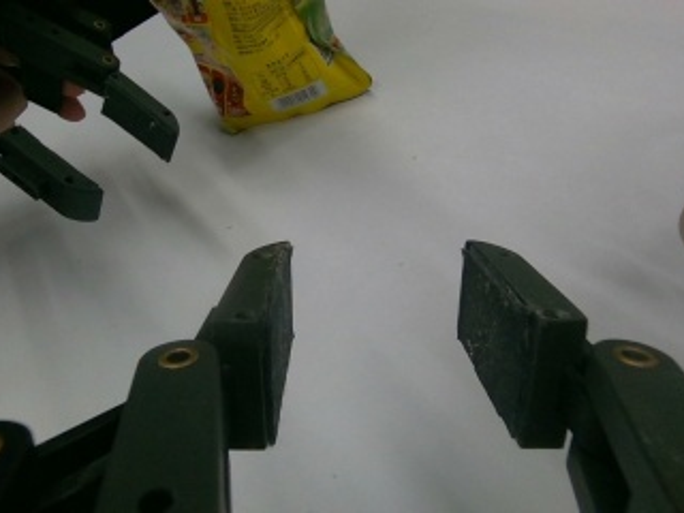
Operator: Let me know the depth of the pouch. Roughly is fine.
Robot: approx. 244 mm
Operator: Depth to pixel (161,372), please. Roughly is fine.
Robot: approx. 64 mm
